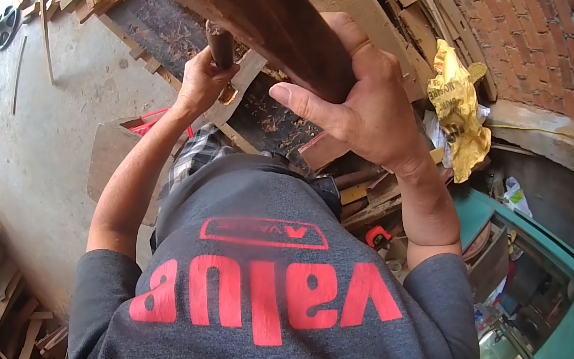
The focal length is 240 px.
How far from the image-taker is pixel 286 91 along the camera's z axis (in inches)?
6.61

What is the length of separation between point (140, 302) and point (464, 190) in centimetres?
188.2

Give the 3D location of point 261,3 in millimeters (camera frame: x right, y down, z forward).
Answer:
(-11, -86, 97)

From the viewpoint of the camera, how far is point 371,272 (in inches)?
7.87

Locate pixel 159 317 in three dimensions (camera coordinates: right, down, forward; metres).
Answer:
(-0.094, 0.106, 0.144)

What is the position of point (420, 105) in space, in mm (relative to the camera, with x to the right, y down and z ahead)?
(700, -375, 1091)

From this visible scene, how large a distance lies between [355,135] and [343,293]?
12.8 cm

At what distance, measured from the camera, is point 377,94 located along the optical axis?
145 millimetres

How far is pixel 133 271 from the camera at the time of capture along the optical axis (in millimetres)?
215

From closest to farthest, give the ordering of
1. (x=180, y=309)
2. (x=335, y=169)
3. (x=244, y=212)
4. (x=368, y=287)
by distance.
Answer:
(x=180, y=309) < (x=368, y=287) < (x=244, y=212) < (x=335, y=169)

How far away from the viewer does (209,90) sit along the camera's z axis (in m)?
0.321

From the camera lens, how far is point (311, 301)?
0.575 feet

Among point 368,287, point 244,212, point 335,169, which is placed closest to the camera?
point 368,287

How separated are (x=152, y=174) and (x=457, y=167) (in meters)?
1.440

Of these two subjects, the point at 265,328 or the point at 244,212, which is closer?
the point at 265,328

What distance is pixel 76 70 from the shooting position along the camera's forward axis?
0.867m

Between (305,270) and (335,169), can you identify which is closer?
(305,270)

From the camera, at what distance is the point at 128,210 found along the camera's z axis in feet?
0.884

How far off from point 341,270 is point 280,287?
0.186 feet

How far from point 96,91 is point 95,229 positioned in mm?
1192

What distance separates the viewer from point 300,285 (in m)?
0.183

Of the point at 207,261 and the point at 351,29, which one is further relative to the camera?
the point at 207,261

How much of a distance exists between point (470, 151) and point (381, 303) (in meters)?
1.418
